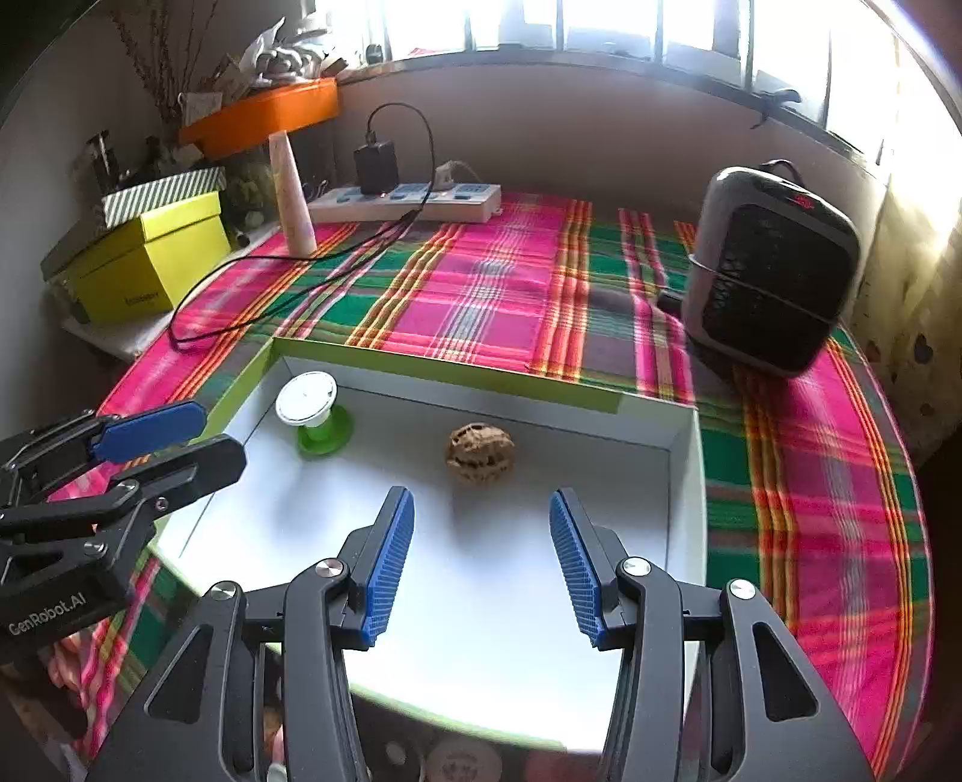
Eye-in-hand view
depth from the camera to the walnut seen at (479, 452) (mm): 155
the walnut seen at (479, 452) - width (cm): 3.0
